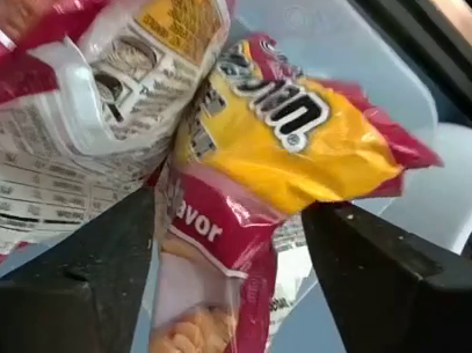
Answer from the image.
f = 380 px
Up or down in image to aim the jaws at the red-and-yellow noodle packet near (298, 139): Up
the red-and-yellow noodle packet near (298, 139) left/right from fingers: 0.013 meters right
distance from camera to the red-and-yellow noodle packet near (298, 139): 0.093 meters
